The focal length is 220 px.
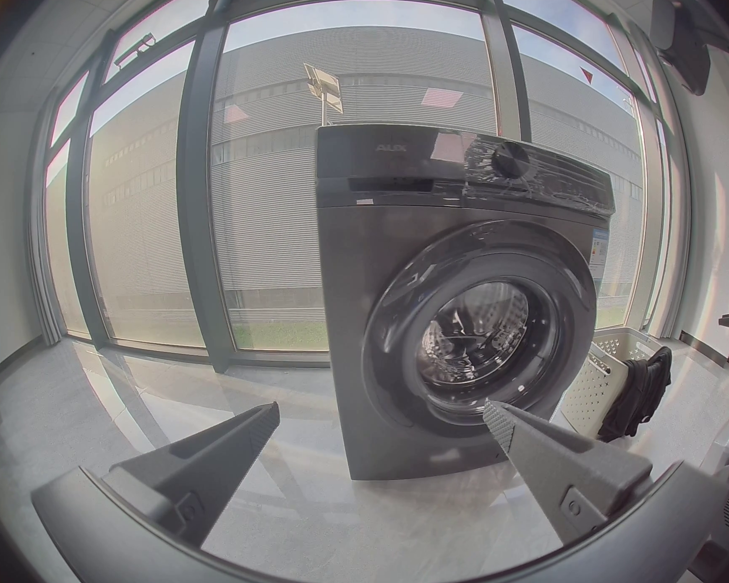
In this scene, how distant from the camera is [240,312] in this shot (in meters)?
1.081

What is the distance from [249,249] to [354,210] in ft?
2.895

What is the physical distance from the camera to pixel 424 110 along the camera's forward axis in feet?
2.547

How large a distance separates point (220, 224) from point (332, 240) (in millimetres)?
960

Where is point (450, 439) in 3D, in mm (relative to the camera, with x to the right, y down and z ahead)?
(203, 355, 435)

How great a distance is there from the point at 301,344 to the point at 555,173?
118.8 centimetres

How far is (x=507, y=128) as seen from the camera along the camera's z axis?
2.363ft

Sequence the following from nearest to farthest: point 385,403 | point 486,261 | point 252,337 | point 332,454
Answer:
point 486,261 → point 385,403 → point 332,454 → point 252,337

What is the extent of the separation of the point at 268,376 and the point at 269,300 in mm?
383

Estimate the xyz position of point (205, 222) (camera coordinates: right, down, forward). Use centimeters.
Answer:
(-77.5, -33.6, 91.0)

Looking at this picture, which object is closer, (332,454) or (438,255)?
(438,255)

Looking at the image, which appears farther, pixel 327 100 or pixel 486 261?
pixel 327 100

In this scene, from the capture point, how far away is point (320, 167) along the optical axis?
276mm

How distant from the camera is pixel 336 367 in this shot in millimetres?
377

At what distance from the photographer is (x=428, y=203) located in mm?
290

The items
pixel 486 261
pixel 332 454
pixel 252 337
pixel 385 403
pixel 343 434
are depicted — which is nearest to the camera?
pixel 486 261

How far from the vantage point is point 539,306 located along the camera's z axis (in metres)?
0.350

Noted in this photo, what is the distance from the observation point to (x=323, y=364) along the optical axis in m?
1.069

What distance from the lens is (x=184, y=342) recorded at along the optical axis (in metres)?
1.145

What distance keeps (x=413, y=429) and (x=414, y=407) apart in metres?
0.073

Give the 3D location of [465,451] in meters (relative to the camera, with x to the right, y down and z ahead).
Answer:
(0.262, 0.422, 0.457)

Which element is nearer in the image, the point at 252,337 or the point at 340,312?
the point at 340,312

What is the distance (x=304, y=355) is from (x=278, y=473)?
61.3cm
